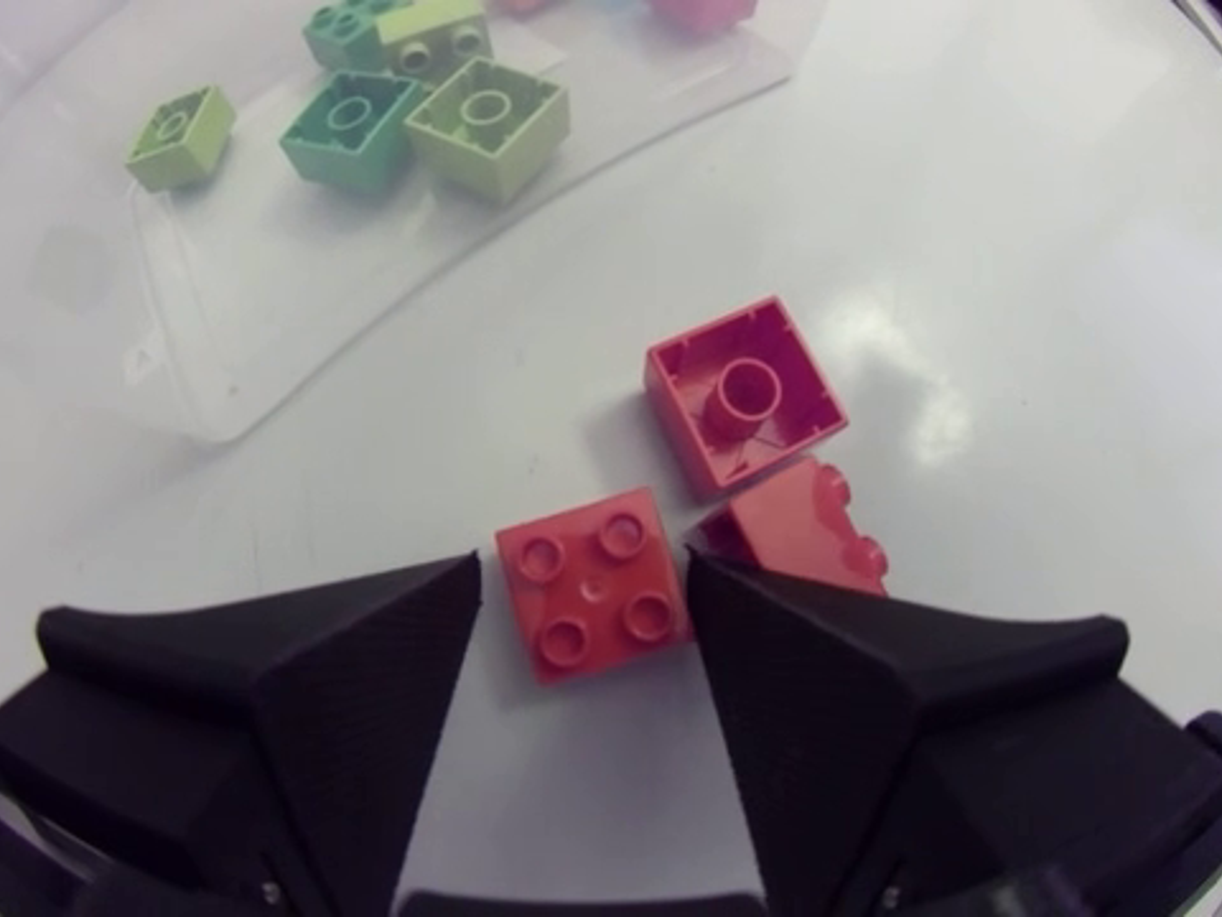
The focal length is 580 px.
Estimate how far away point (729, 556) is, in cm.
10.7
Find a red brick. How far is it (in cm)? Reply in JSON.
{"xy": [586, 592], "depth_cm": 10.3}
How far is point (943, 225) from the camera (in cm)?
14.7
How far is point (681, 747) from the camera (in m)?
0.11
